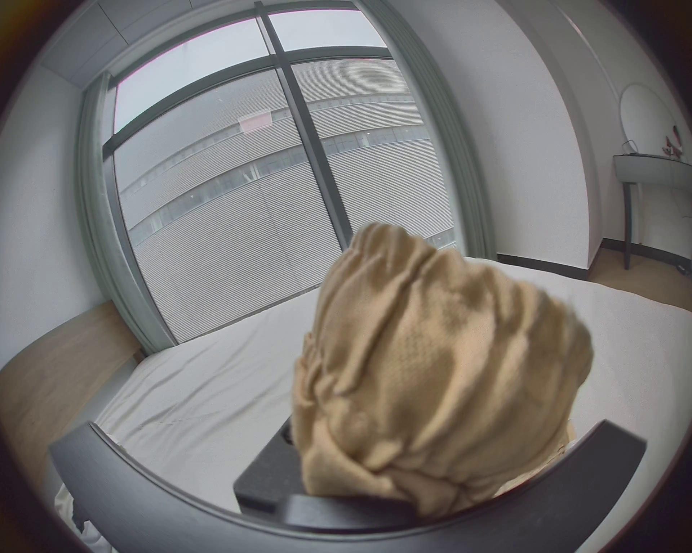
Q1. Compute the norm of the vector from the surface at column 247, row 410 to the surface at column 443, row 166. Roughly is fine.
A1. Roughly 1.55 metres.

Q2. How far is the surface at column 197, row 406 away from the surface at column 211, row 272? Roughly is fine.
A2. 0.85 metres or so.

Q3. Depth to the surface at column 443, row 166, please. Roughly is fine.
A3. 1.05 metres or so.

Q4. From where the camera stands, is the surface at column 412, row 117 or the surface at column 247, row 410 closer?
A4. The closer one is the surface at column 247, row 410.

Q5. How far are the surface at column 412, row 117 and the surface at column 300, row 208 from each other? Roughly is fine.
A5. Estimated: 1.02 metres.

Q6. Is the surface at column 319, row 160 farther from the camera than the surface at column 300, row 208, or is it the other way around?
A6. The more distant is the surface at column 300, row 208.

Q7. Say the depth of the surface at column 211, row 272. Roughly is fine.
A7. Maybe 1.01 metres.

